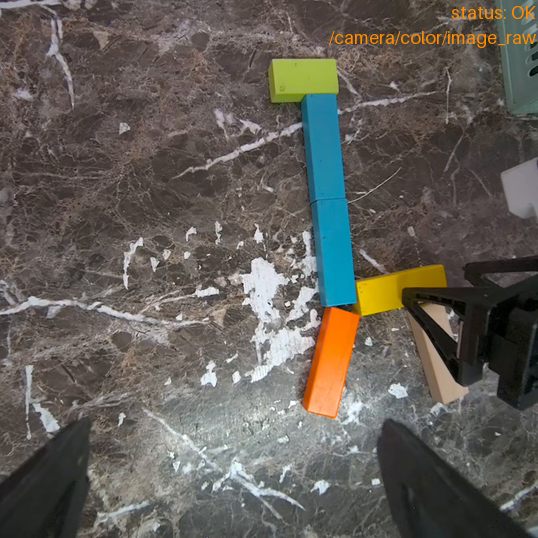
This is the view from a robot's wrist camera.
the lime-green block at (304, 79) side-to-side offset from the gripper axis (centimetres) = right 6.2
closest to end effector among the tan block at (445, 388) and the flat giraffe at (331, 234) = flat giraffe
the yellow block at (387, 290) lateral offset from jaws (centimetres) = right 14.1
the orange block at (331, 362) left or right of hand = right
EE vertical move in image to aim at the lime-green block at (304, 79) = up
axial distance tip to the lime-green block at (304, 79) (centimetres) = 25.0
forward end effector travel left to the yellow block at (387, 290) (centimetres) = 17.8
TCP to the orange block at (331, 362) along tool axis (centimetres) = 14.4
